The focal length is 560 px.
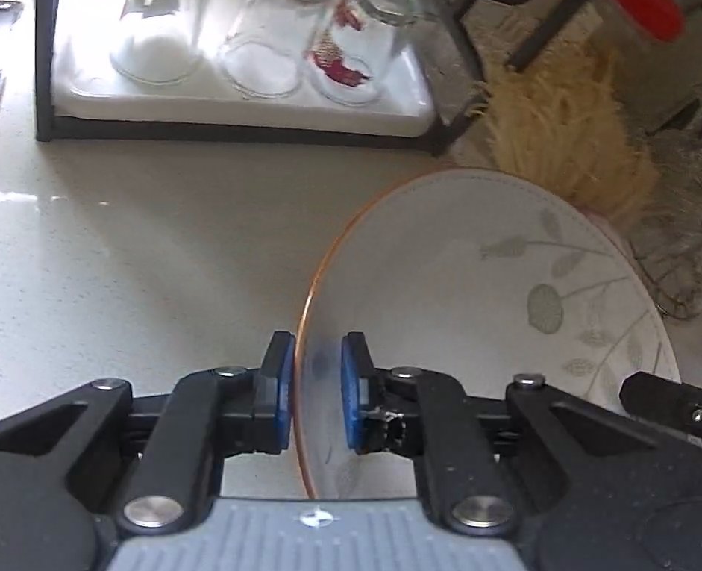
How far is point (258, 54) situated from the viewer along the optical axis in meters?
0.352

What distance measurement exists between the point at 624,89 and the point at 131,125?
0.466m

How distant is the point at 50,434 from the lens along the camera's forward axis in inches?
3.16

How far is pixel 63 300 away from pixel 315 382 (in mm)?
173

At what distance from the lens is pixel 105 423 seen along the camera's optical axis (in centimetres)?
8.1

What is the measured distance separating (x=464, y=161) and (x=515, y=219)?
229 millimetres

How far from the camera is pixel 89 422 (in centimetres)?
8.0

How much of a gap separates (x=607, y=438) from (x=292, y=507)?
0.055 metres

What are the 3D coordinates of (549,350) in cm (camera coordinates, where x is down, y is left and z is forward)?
(2.8, -8.2, 22.2)

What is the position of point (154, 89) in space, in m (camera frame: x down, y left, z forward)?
(-0.116, 0.119, 0.309)

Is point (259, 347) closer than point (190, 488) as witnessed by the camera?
No

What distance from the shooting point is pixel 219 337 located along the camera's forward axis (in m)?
0.289

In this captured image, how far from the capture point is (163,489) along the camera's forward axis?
0.217 ft

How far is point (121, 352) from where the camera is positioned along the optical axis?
26.3cm

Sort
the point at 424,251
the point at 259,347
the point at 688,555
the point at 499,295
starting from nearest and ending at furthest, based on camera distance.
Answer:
the point at 688,555, the point at 424,251, the point at 499,295, the point at 259,347

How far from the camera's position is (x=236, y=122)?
1.078ft

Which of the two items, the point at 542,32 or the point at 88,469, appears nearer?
the point at 88,469

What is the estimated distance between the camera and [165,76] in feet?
1.034

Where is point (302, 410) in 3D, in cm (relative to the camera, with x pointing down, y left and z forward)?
(3.2, 1.2, 14.3)

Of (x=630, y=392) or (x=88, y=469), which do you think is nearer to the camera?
(x=88, y=469)

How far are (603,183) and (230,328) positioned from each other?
0.252 meters

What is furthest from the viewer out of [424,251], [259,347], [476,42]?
[476,42]

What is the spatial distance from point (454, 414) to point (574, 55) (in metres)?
0.337
